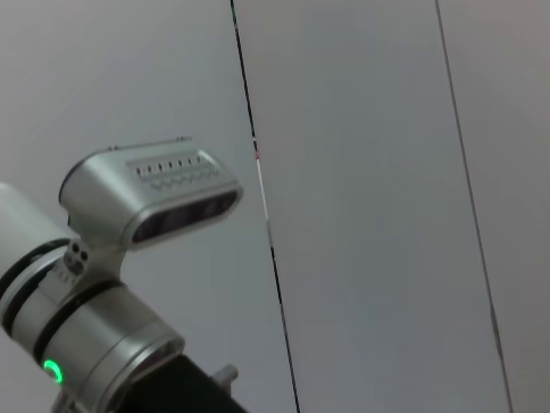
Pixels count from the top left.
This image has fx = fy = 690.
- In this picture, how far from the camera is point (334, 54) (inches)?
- About 34.9 in
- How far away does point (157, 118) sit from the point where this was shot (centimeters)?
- About 99.0 cm
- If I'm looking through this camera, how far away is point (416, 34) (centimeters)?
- About 76.7 cm
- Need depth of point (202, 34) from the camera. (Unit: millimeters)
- About 1041 mm
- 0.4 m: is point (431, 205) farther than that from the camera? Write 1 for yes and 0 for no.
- 1
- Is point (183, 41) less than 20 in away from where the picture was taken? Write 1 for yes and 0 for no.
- 0
